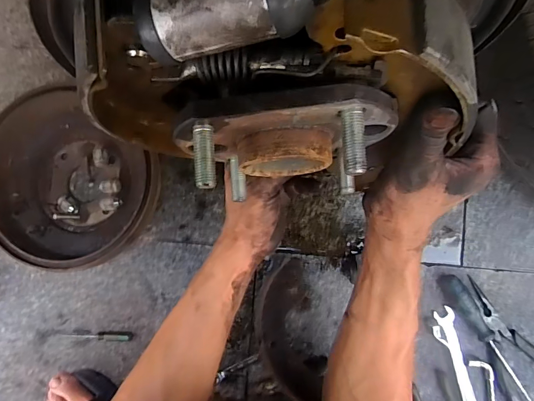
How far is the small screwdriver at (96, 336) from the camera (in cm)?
58.5
